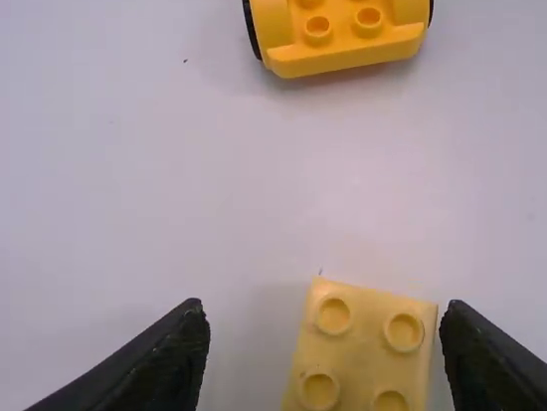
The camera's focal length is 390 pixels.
Moving the pale yellow block at (366, 364) the least distance sideways to touch a side border, which border, right or left, would it touch?
right
When the pale yellow block at (366, 364) is dragged toward the photo's centre, which side of it leads, right or left?
left
